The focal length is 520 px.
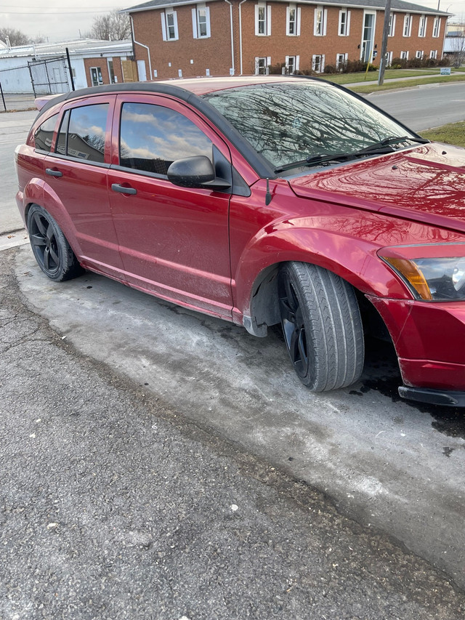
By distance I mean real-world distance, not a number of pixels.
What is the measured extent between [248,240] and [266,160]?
48cm

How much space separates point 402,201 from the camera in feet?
8.09

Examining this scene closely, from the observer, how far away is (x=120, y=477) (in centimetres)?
247

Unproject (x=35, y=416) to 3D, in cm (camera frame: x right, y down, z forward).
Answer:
(-114, 62, 299)

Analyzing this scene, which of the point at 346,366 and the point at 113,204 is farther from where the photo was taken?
the point at 113,204

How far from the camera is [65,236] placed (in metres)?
4.57

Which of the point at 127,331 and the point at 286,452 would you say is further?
the point at 127,331

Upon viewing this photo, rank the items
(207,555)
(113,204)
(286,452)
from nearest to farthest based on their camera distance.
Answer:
(207,555)
(286,452)
(113,204)

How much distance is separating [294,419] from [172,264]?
137 cm

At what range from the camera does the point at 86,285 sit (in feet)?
16.1

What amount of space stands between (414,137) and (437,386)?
213 centimetres

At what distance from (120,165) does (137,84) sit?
1.87 ft

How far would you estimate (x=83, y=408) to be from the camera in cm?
304

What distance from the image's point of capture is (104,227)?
399 cm

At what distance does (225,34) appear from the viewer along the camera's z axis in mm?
33906

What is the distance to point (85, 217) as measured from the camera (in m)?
4.16

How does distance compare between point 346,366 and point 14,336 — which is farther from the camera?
point 14,336

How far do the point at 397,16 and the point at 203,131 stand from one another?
53161 millimetres

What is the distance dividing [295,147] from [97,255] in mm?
1932

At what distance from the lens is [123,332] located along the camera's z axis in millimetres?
3943

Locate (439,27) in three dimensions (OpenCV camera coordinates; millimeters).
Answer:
(22027, -30013, 55000)

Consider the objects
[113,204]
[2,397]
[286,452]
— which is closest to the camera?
[286,452]

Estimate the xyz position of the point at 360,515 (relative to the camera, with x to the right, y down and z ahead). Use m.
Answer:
(0.54, 0.87, 2.20)
